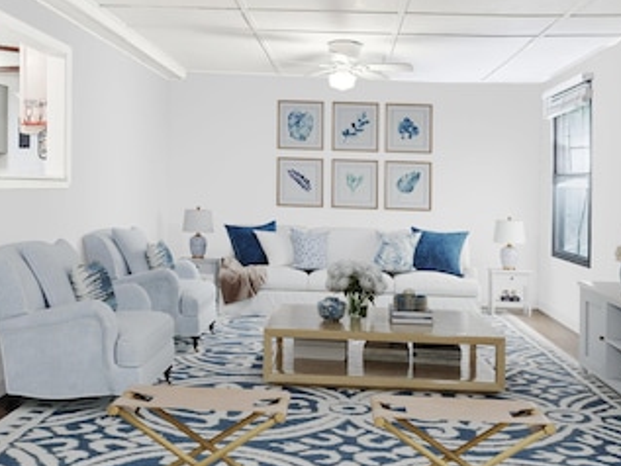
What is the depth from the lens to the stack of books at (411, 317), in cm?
551.2
